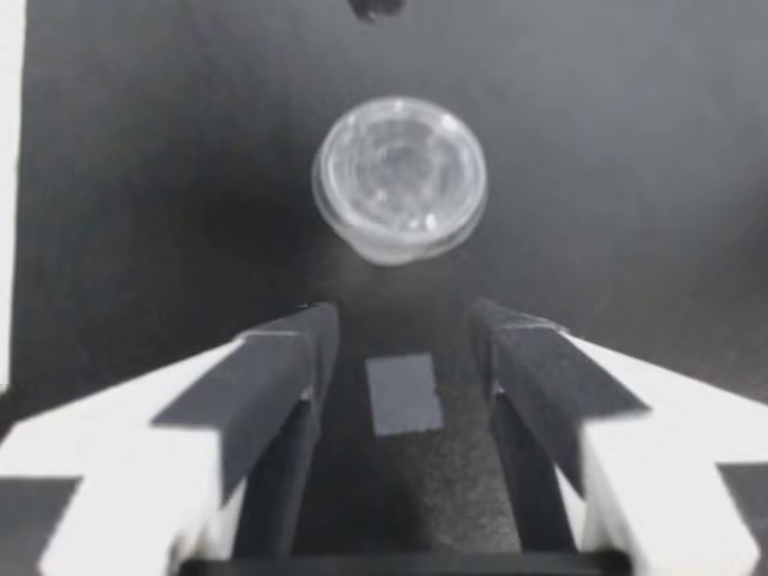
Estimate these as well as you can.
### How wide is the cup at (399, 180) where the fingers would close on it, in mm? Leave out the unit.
53

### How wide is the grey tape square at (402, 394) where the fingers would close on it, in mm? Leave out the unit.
18

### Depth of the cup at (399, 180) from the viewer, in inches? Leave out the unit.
8.8

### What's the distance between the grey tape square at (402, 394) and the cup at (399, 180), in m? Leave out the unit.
0.062

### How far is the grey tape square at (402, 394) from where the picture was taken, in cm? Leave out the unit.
20.9

